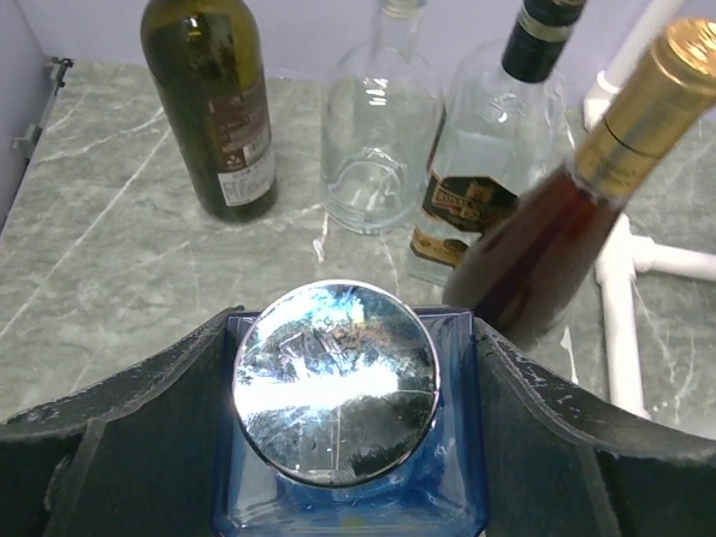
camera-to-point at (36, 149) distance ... 20.1 in
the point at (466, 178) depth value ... 13.0 in
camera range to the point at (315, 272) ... 18.5 in
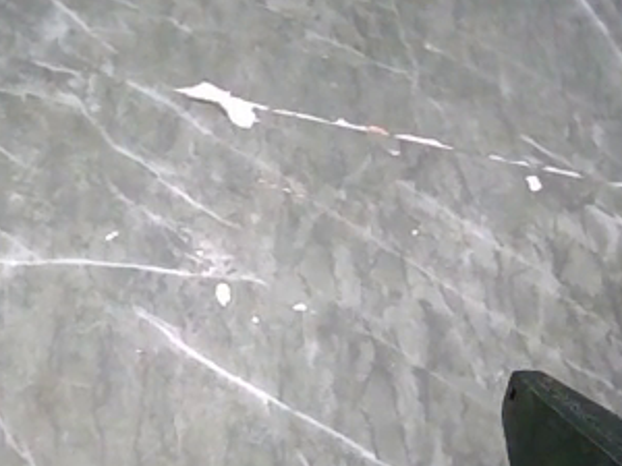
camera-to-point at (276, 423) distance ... 12.4 in
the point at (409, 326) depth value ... 13.5 in
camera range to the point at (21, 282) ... 12.4 in
